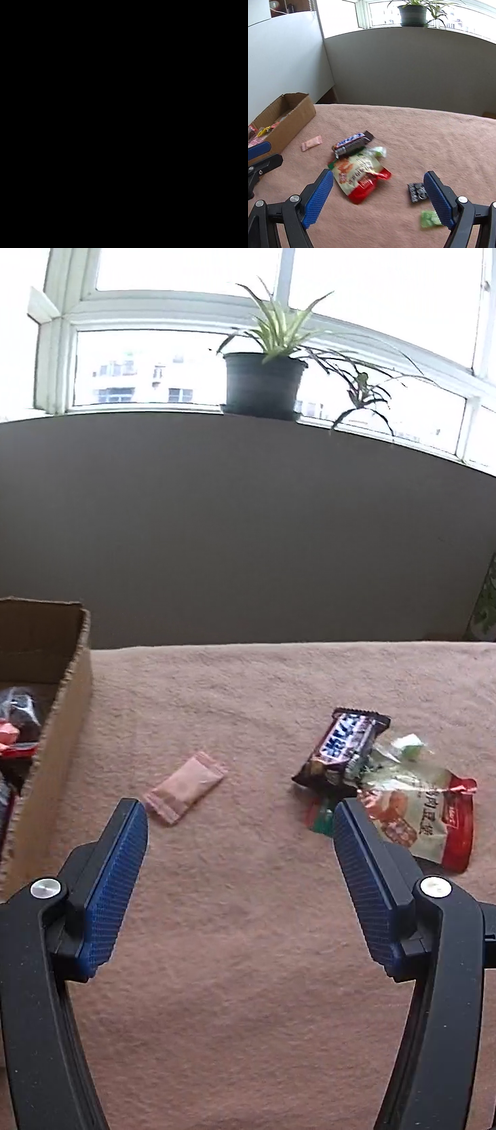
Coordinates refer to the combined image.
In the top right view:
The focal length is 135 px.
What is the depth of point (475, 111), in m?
0.650
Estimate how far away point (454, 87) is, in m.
0.602
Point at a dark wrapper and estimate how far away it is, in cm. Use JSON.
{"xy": [417, 192], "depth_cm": 16.6}
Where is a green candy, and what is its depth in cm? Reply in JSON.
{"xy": [430, 219], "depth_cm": 13.8}
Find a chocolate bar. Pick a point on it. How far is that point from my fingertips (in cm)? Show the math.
Where the fingertips would meet: at (378, 172), depth ≈ 12.9 cm
Chocolate bar: at (352, 144), depth ≈ 22.0 cm
Forward = object depth - fingertip depth = 22.0 - 12.9 = 9.1 cm
Right of the fingertips ≈ -4.2 cm
Down from the fingertips ≈ -2.1 cm
Total distance = sqrt(forward^2 + right^2 + down^2) = sqrt(9.1^2 + (-4.2)^2 + (-2.1)^2) = 10.2 cm
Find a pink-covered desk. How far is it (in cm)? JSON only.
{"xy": [442, 137], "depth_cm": 23.3}
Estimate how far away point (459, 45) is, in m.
0.433
